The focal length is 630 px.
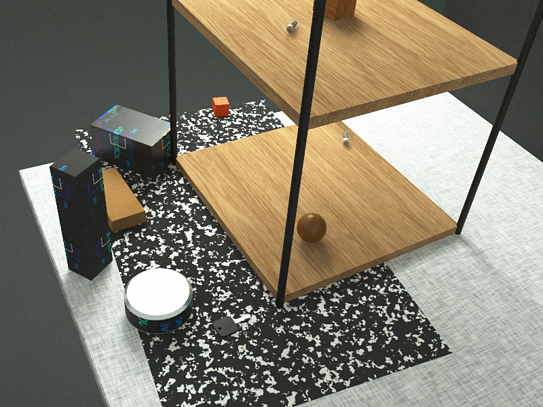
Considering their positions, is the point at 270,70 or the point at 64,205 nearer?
the point at 270,70

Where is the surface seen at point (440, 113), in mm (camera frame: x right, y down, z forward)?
(331, -176, 1229)

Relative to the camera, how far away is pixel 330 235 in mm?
915

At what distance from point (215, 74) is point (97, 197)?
1895 mm

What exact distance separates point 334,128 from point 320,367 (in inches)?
19.79

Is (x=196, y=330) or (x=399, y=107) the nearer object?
(x=196, y=330)

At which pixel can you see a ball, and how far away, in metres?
(311, 227), 0.872 metres

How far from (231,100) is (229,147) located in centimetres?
142.8

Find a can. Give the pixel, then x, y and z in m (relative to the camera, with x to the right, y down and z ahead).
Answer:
(158, 300), at (-0.139, 0.119, 0.772)

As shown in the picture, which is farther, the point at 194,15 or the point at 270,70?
the point at 194,15

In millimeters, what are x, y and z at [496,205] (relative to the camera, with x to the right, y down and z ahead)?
(366, 3, 1025)

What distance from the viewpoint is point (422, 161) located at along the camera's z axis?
1103mm

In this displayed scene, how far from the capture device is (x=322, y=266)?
34.14 inches

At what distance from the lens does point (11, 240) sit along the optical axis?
1.79 m

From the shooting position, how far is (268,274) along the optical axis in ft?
2.78

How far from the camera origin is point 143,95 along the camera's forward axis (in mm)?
2424

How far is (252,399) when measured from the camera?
2.356 feet

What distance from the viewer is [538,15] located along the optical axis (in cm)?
73.3

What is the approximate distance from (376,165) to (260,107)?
0.879 ft

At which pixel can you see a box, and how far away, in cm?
(121, 202), 92.3 cm

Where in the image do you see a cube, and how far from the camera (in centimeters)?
(220, 106), 114.4 centimeters
